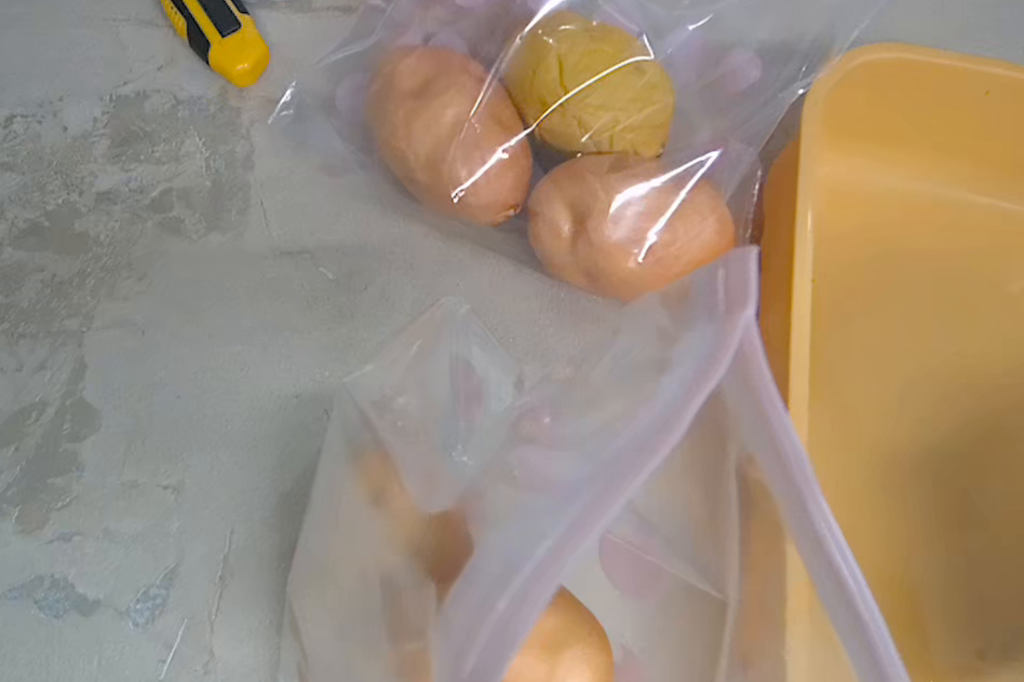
[request] need width of the rough yellow potato at <587, 84>
I need it in cm.
[reply] 7.9
[request] Camera-to-yellow utility knife range? I need it in cm.
[reply] 37.5
